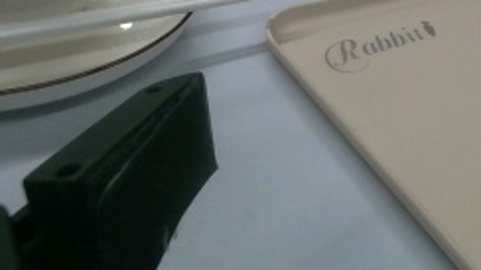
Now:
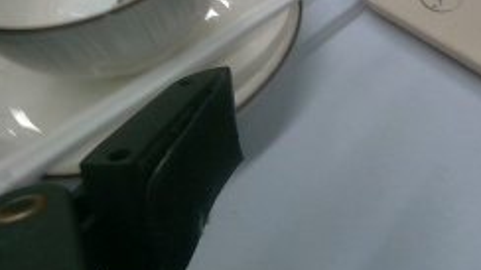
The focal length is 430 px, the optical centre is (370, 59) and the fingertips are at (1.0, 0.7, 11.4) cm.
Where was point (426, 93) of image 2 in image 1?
[281, 140]
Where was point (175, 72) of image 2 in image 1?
[21, 35]
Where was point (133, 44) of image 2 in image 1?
out of view
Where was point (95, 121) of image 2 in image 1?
out of view
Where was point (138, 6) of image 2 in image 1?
out of view
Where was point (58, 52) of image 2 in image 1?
out of view
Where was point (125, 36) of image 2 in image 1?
out of view
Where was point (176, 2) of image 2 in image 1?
out of view
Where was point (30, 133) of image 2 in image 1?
out of view
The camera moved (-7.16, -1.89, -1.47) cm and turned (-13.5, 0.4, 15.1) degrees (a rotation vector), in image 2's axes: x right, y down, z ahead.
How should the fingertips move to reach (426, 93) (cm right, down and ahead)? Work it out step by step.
In image 1: (281, 140)
Lens distortion: small
Without the rotation = (281, 140) rotated by (13.5, -0.4, -15.1) degrees = (290, 59)
Disparity in x = 290 - 426 = -136 px
Pixels from centre = 290 - 370 = -80 px
Depth = (focal length * move right - pixels from centre * move ahead) / disparity = (430 * (-7.16) - (-80) * (-1.47)) / (-136) = (-3078.8 - 117.6) / (-136) = -3196.4 / (-136) = 23.5 cm
Right of the camera = (x - centre x) * depth / focal length = (426 - 370) * 23.5 / 430 = 3.1 cm
Down from the camera = (y - centre y) * depth / focal length = (93 - 59) * 23.5 / 430 = 1.9 cm
Offset = (right, down, depth) - fingertips = (3.1, 1.9, 23.5) - (1.0, 0.7, 11.4) = (2.1, 1.2, 12.1) cm
Between the fingers? no
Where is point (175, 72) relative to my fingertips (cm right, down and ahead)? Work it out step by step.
In image 1: (21, 35)
Lens distortion: small
Without the rotation = (21, 35) rotated by (13.5, -0.4, -15.1) degrees = (3, 27)
Disparity in x = 3 - 175 = -172 px
Pixels from centre = 3 - 370 = -367 px
Depth = (focal length * move right - pixels from centre * move ahead) / disparity = (430 * (-7.16) - (-367) * (-1.47)) / (-172) = (-3078.8 - 539.49) / (-172) = -3618.29 / (-172) = 21.0 cm
Right of the camera = (x - centre x) * depth / focal length = (175 - 370) * 21.0 / 430 = -9.5 cm
Down from the camera = (y - centre y) * depth / focal length = (72 - 59) * 21.0 / 430 = 0.6 cm
Offset = (right, down, depth) - fingertips = (-9.5, 0.6, 21.0) - (1.0, 0.7, 11.4) = (-10.5, -0.1, 9.6) cm
Between the fingers? no
